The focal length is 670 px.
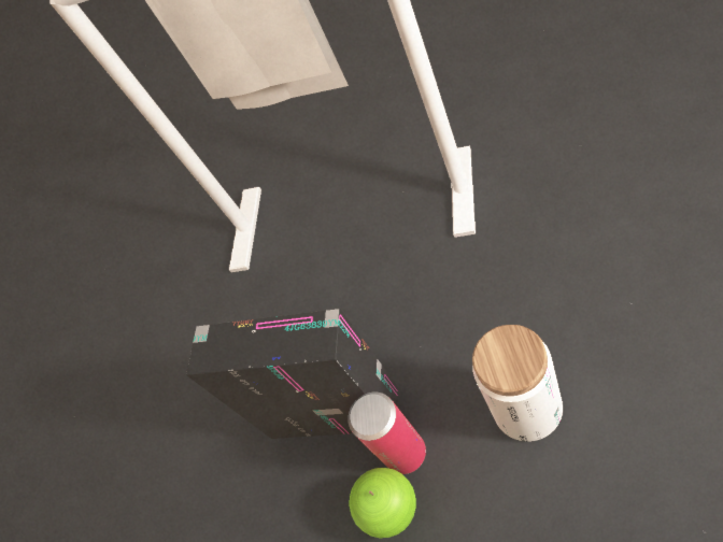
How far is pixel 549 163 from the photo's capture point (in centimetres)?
96.7

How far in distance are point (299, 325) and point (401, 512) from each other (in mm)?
231

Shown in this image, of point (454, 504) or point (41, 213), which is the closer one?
point (454, 504)

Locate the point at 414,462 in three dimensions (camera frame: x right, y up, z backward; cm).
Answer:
(6.2, -22.2, -77.7)

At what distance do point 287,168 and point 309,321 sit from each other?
0.51 metres

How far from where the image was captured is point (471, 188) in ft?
3.21

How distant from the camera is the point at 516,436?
2.479 feet

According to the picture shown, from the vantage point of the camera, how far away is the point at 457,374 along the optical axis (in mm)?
841

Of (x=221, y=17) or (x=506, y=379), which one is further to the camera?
(x=221, y=17)

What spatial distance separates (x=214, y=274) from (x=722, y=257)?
0.72m

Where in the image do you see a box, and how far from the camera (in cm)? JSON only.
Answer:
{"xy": [288, 371], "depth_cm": 69.3}

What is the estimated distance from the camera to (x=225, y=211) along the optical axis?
1.04m

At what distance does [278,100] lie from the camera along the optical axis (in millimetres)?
875

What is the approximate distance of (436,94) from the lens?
2.706ft

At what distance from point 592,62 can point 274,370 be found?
713 millimetres

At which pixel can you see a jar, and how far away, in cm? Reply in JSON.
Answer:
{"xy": [518, 382], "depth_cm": 65.3}

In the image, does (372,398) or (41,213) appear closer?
(372,398)

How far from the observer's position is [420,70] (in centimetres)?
79.0

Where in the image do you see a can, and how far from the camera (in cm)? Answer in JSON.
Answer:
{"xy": [386, 432], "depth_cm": 69.2}

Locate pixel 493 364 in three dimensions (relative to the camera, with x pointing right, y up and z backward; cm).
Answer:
(13.2, -9.3, -67.2)
